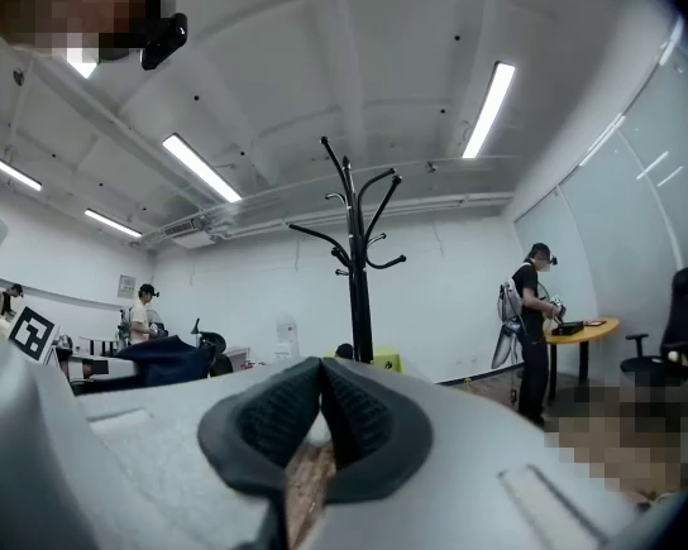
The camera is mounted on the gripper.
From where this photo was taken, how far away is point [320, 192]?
Roughly 3.33 m.
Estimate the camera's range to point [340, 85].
That's 1.76 m.
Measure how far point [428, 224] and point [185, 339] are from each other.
Estimated: 5.54 m.
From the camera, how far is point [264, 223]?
Maybe 2.98 m.
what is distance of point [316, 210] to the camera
Point [316, 210] sits about 3.20 m away.
